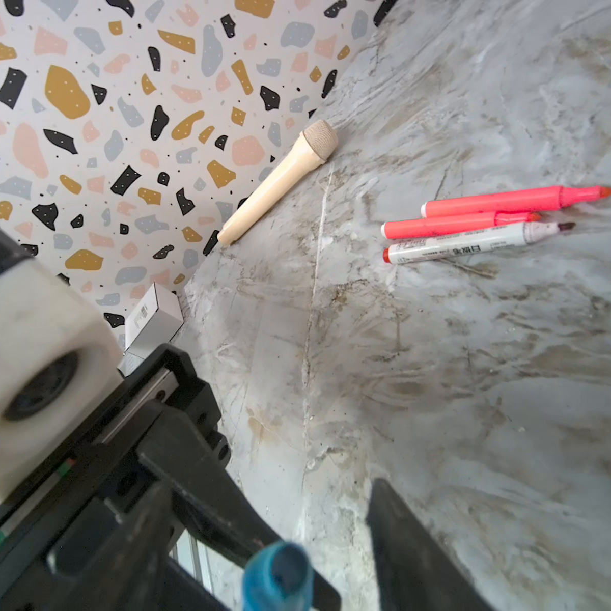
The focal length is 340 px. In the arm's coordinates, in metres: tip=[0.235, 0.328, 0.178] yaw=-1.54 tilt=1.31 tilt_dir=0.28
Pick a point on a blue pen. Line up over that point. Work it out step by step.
Blue pen: pixel (276, 561)
Where the gripper would land: (273, 499)
Offset right in the picture ~ 0.012 m
Offset up in the picture ~ -0.015 m
Picture right, in the arm's axes = (cos(yaw), sin(yaw)) = (cos(-1.54), sin(-1.54)) = (0.031, -1.000)
Picture up, in the arm's axes = (-sin(yaw), cos(yaw)) = (1.000, 0.031)
Move = offset right * picture right + offset up * picture up = 0.012 * (0.031, -1.000) + (-0.015) * (1.000, 0.031) = (-0.015, -0.012) m
Goal = tip + move = (0.235, 0.328) + (-0.015, -0.012) = (0.220, 0.316) m
Length of the move = sqrt((-0.015)**2 + (-0.012)**2) = 0.019 m
Lined up to begin with (within 0.02 m)? 0.019 < 0.02, so yes
